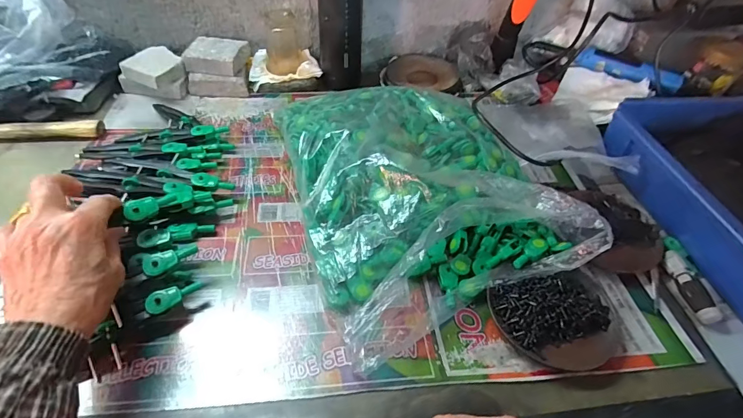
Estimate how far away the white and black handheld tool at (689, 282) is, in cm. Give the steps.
Edge pixels: (665, 252), (715, 323)
Actual size across the line of sight: about 8.6 cm
Size in the image = sqrt((715 - 665)^2 + (323 - 252)^2) = 87 px
Focal length: about 390 px
Distance from the camera = focal length * actual size / size in the image = 390 * 8.6 / 87 = 38.6 cm
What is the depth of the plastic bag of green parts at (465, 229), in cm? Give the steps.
Edge pixels: (347, 350), (606, 220)
Actual size across the line of sight: about 31.4 cm
Size in the image = sqrt((606 - 347)^2 + (350 - 220)^2) = 290 px
Distance from the camera = focal length * actual size / size in the image = 390 * 31.4 / 290 = 42.2 cm
